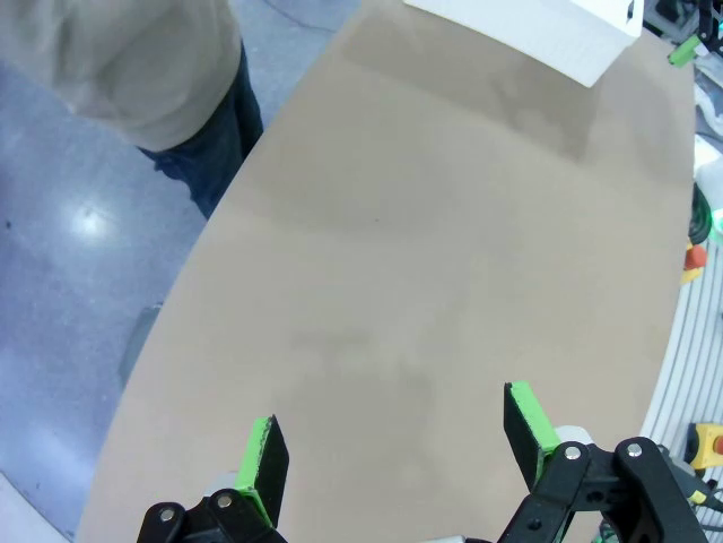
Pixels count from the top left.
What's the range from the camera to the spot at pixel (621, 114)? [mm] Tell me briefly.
About 508 mm.
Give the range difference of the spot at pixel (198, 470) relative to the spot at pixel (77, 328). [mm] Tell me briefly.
Looks like -967 mm.
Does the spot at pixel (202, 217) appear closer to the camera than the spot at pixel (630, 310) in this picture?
nope
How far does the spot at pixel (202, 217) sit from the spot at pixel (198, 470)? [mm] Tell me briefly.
~1218 mm
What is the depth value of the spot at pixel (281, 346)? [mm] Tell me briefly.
Approximately 437 mm.
